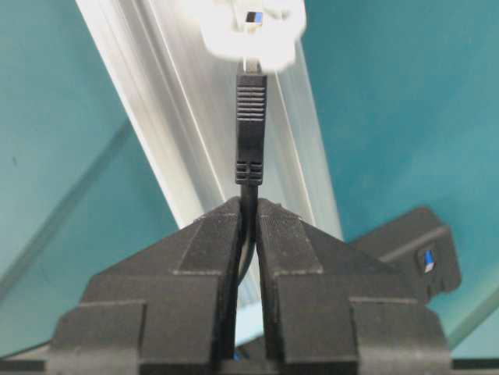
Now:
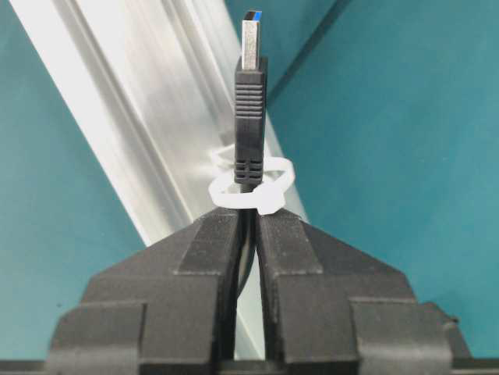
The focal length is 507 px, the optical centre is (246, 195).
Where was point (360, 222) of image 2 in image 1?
[370, 107]
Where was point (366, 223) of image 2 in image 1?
[376, 109]
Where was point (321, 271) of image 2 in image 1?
on the gripper
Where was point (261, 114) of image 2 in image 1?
moved
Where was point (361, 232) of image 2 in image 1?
[369, 119]
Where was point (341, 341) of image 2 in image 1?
on the gripper
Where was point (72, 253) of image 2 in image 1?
[36, 103]
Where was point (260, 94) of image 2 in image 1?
moved
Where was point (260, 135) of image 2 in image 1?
moved
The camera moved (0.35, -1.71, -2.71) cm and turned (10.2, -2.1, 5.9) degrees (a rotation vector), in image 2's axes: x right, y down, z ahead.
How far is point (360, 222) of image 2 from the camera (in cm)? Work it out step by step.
Same point in image 1: (370, 107)
Lens distortion: small
With the camera's turn undone = (370, 107) rotated by (-10.2, 2.1, -5.9) degrees = (383, 185)
Disparity in y = 185 - 222 = -37 px
Pixels from centre = 185 - 195 = -10 px
Depth = (focal length × move down - pixels from centre × move ahead) / disparity = (507 × (-1.71) - (-10) × (-2.71)) / (-37) = (-866.97 - 27.1) / (-37) = -894.07 / (-37) = 24.2 cm
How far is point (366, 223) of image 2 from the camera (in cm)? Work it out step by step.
Same point in image 1: (376, 109)
Lens distortion: small
With the camera's turn undone = (376, 109) rotated by (-10.2, 2.1, -5.9) degrees = (389, 186)
Disparity in y = 186 - 223 = -37 px
Pixels from centre = 186 - 195 = -9 px
Depth = (focal length × move down - pixels from centre × move ahead) / disparity = (507 × (-1.71) - (-9) × (-2.71)) / (-37) = (-866.97 - 24.39) / (-37) = -891.36 / (-37) = 24.1 cm
